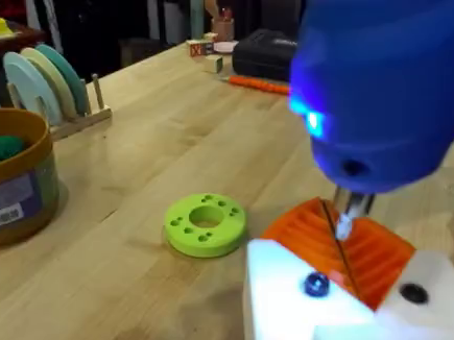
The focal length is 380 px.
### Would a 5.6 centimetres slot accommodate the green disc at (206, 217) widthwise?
nope

